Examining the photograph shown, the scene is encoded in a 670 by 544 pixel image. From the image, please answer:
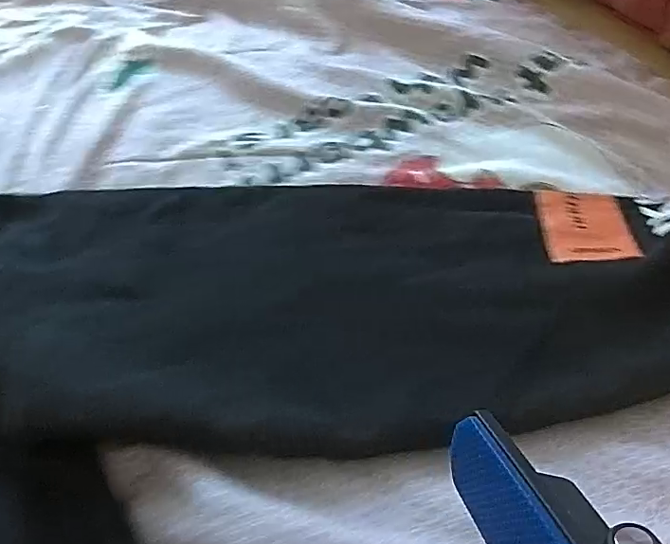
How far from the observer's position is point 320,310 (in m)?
0.218

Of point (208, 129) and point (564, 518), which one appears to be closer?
point (564, 518)

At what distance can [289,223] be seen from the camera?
25.2cm

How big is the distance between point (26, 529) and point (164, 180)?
0.591ft

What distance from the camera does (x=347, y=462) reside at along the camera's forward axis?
0.577 ft

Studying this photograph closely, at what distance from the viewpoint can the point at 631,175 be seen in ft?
0.861

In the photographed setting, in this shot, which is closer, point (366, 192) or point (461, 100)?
point (366, 192)

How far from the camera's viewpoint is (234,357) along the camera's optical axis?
20.4cm

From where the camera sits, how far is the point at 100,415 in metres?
0.173

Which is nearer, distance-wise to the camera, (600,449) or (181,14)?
(600,449)

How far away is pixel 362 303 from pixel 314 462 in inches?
2.61

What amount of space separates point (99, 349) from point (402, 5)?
285 mm

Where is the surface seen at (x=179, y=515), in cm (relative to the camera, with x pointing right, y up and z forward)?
(-4.3, -7.1, 15.5)

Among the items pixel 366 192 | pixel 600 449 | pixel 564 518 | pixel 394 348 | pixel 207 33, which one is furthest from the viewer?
pixel 207 33

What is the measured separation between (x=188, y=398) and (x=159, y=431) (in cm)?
1.5

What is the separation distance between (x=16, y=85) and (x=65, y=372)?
0.941 feet

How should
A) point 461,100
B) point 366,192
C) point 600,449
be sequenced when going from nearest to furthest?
point 600,449 → point 366,192 → point 461,100

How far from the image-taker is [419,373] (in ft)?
0.638

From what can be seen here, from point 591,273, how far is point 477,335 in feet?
0.199

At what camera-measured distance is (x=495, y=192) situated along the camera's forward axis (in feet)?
0.847

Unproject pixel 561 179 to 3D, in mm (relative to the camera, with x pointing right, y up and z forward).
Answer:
(111, 43, 264)

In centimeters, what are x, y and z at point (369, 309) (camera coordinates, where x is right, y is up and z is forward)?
(1.3, -1.4, 21.7)

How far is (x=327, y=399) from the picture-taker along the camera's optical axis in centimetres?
18.8
